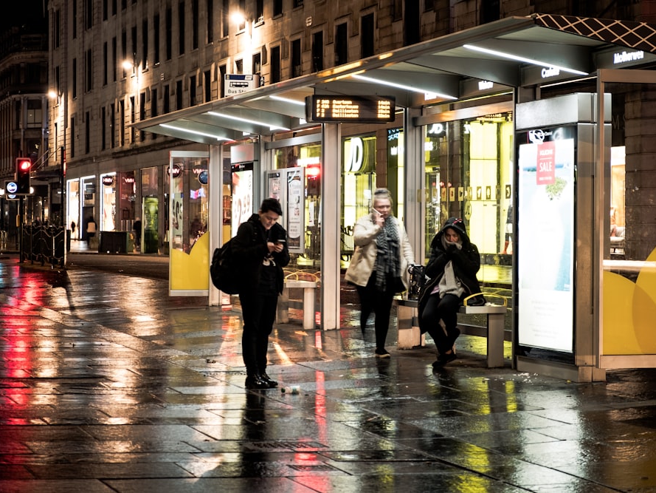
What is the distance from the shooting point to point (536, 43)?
10089 mm

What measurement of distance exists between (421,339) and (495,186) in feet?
6.52

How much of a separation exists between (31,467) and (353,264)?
19.9 ft

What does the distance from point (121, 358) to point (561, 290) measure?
474 centimetres

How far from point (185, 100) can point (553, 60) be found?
151ft

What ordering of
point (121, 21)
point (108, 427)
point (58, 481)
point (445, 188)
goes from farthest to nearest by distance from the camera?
point (121, 21) → point (445, 188) → point (108, 427) → point (58, 481)

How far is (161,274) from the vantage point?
3164 cm

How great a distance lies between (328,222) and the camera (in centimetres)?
1469

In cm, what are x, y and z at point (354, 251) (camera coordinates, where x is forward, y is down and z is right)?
(1259, 6, 29)

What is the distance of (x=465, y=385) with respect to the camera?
10340mm

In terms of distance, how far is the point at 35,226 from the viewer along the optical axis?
37.6 m

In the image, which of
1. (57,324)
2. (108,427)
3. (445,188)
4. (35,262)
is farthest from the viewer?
(35,262)

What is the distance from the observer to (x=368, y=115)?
13382mm

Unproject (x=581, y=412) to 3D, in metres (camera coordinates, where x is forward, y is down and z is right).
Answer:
(8.93, 1.28, 1.97)

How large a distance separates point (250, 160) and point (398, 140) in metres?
8.44

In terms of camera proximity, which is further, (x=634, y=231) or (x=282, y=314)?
(x=282, y=314)

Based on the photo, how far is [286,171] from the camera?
53.7 feet

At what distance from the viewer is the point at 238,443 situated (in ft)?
25.3

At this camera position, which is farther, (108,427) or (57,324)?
(57,324)

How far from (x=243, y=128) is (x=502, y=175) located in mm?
5206

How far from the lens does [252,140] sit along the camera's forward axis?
58.1 ft

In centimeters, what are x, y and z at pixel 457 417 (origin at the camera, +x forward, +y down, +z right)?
(870, 129, 98)
